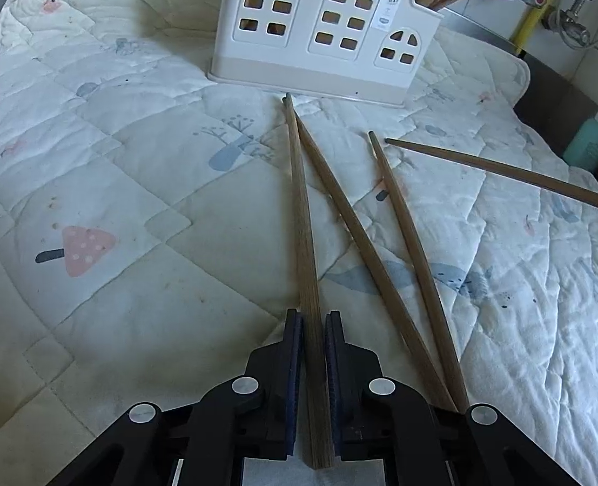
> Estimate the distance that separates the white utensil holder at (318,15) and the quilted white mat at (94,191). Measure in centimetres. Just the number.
20.4
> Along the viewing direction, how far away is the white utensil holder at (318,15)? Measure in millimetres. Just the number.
215
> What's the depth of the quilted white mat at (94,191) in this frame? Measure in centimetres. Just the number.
14.3
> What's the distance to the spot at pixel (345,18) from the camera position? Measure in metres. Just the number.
0.219
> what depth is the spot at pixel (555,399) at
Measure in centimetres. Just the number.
12.3
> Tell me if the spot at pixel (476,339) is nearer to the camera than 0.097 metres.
no
